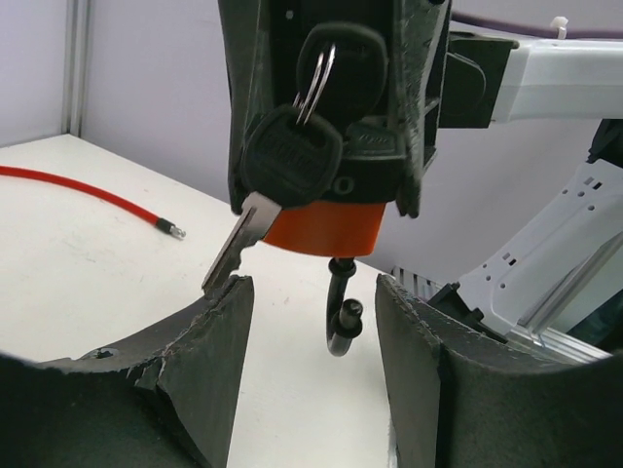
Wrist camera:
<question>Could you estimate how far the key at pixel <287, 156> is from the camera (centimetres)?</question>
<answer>Somewhere near 9.6 cm.</answer>
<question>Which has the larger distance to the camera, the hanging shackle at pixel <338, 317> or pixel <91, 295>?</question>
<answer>Pixel <91, 295> is more distant.</answer>
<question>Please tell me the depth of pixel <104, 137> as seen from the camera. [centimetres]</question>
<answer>About 78.0 cm.</answer>
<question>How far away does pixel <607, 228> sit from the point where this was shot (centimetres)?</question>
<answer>Approximately 35.6 cm.</answer>
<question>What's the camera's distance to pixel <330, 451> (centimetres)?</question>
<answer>It's 37.7 cm away.</answer>
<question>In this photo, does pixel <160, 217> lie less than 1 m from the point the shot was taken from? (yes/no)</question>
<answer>Yes</answer>
